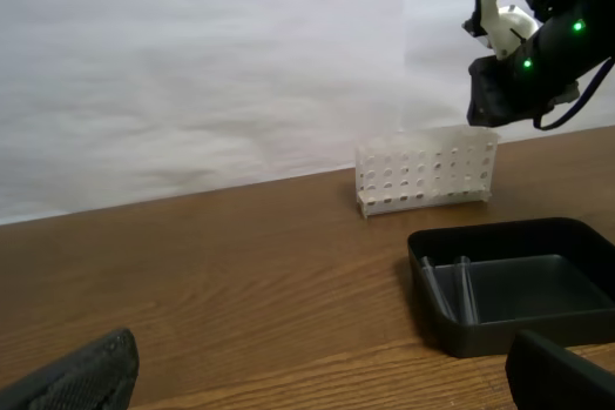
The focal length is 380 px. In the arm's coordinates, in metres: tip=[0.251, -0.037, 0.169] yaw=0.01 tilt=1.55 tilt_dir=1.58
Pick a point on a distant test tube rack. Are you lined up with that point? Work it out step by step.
Distant test tube rack: pixel (427, 176)
Spot straight below the gripper: below the image
Offset right in the image ≈ 0.120 m
Offset up in the image ≈ 0.394 m
Image right, in the arm's axes = (cos(yaw), sin(yaw)) = (cos(0.01), sin(0.01)) = (1.000, 0.010)
Image up, in the arm's axes = (-sin(yaw), cos(yaw)) = (-0.010, 1.000)
Move = offset right × image right + offset up × image up = 0.120 × (1.000, 0.010) + 0.394 × (-0.010, 1.000) = (0.116, 0.395) m
Target = tip + move = (0.251, -0.037) + (0.116, 0.395) = (0.367, 0.358) m
Length of the move = √(0.116² + 0.395²) = 0.412 m
Lined up (within 0.02 m)? 0.412 ≥ 0.02, so no
